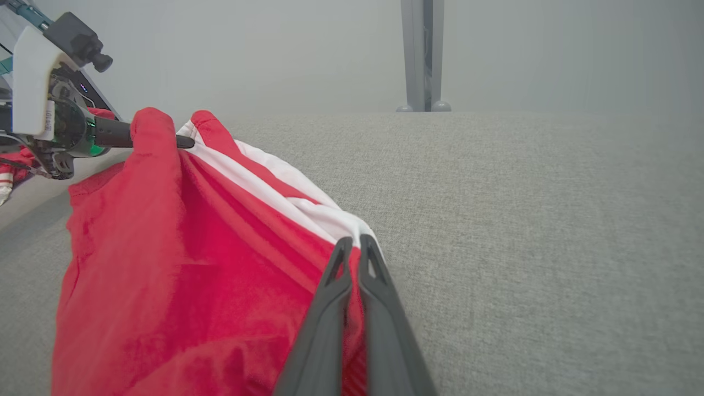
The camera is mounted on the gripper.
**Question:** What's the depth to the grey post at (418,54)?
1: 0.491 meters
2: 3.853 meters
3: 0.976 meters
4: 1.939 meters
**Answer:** 1

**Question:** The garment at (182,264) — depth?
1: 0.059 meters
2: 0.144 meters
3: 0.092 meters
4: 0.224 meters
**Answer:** 2

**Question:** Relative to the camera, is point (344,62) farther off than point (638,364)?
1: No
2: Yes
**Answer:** 2

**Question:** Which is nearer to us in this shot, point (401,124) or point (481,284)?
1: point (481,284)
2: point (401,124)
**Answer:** 1

